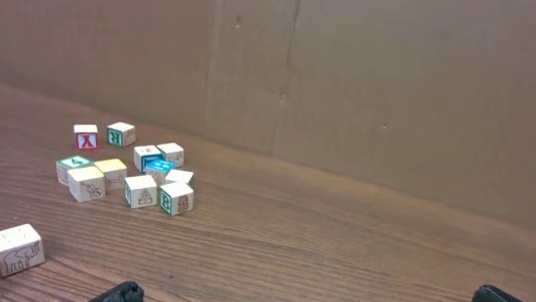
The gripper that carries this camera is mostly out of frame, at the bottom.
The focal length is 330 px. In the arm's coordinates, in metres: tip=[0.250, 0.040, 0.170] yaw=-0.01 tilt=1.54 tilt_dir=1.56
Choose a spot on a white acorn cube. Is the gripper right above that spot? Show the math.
White acorn cube: pixel (18, 241)
Spot straight below the gripper: below the image
Error right in the image ≈ -0.233 m
Error up in the image ≈ 0.157 m
Image right, in the arm's axes = (cos(yaw), sin(yaw)) = (cos(-0.01), sin(-0.01)) = (1.000, -0.010)
Image up, in the arm's axes = (-sin(yaw), cos(yaw)) = (0.010, 1.000)
Move = error right × image right + error up × image up = -0.233 × (1.000, -0.010) + 0.157 × (0.010, 1.000) = (-0.231, 0.159) m
New position = tip + move = (0.250, 0.040) + (-0.231, 0.159) = (0.019, 0.199) m
Distance to move = √((-0.231)² + 0.159²) = 0.280 m
Lined up (within 0.02 m)? 0.280 ≥ 0.02, so no
